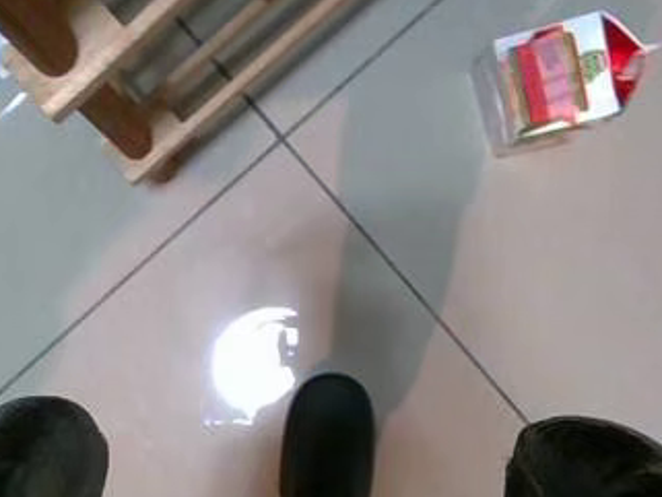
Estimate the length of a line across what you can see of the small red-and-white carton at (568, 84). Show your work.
Physical span ≈ 7.0 cm
Edges: (551, 25), (580, 126)
Span in the image = √((580 - 551)² + (126 - 25)²) = 105 px
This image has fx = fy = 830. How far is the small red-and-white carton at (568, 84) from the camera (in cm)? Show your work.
Distance = focal length · physical span / span in the image = 830 · 7.0 / 105 = 55.3 cm
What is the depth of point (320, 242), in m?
0.638
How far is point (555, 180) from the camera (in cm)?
60.6
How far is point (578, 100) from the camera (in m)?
0.540
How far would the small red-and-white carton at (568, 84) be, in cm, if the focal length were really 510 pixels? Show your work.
Distance = focal length · physical span / span in the image = 510 · 7.0 / 105 = 34.0 cm
